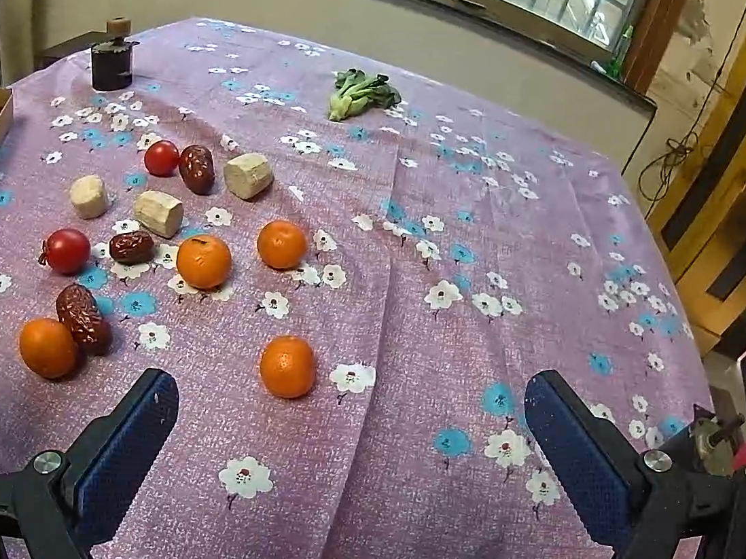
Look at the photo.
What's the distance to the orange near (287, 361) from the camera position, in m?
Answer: 0.207m
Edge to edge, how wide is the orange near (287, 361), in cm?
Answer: 2.9cm
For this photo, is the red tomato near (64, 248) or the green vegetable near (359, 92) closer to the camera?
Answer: the red tomato
